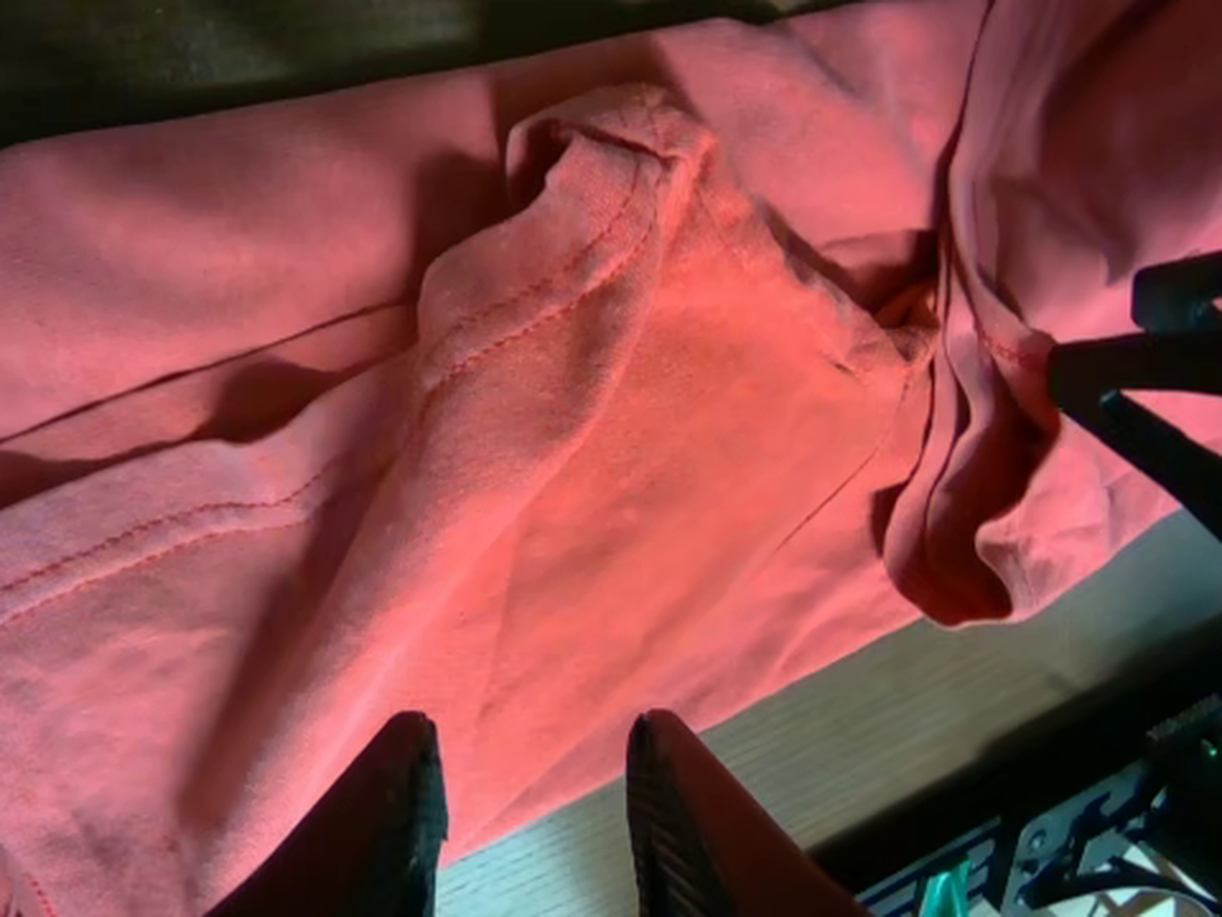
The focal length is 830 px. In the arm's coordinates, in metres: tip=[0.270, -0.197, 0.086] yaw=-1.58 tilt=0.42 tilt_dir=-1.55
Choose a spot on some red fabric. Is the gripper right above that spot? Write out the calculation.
Red fabric: pixel (278, 421)
Spot straight below the gripper: (393, 522)
Error right in the picture ≈ -0.014 m
Error up in the picture ≈ 0.011 m
Picture right, in the arm's axes = (cos(yaw), sin(yaw)) = (cos(-1.58), sin(-1.58)) = (-0.009, -1.000)
Picture up, in the arm's axes = (-sin(yaw), cos(yaw)) = (1.000, -0.009)
Move = error right × picture right + error up × picture up = -0.014 × (-0.009, -1.000) + 0.011 × (1.000, -0.009) = (0.011, 0.014) m
Goal = tip + move = (0.270, -0.197) + (0.011, 0.014) = (0.281, -0.183) m
Length of the move = √(0.011² + 0.014²) = 0.018 m
Lined up (within 0.02 m)? 0.018 < 0.02, so yes
